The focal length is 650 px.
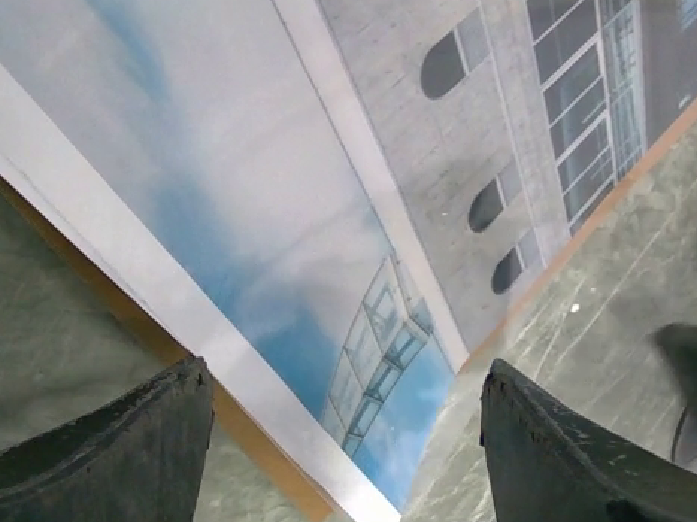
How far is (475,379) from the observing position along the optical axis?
0.29 meters

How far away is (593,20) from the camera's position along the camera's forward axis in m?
0.24

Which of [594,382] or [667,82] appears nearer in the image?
[667,82]

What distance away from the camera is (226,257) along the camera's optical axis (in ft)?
0.55

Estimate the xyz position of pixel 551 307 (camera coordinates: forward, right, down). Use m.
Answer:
(0.313, 0.100, 0.023)

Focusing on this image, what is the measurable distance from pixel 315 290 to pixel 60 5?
10.0 centimetres

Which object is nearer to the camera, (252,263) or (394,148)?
(252,263)

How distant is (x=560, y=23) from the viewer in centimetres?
22.6

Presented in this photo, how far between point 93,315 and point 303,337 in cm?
6.3

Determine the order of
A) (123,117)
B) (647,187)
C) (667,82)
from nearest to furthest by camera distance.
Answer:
(123,117) → (667,82) → (647,187)

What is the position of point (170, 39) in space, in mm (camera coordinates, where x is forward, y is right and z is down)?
(141, -38, -47)

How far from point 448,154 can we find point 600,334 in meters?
0.20

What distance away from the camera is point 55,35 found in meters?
0.13

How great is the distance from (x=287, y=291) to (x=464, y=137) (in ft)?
0.26

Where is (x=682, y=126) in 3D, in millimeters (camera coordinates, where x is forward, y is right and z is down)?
(321, 169, -68)

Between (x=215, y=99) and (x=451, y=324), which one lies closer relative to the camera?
(x=215, y=99)

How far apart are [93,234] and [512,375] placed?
3.74 inches

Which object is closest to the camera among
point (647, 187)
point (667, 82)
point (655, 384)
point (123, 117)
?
point (123, 117)

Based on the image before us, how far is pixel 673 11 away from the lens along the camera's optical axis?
0.27 meters

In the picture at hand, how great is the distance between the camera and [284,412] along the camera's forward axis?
0.666 feet

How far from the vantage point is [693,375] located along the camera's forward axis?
0.946 feet

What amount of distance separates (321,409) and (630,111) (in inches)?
7.40

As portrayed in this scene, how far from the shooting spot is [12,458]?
0.09m
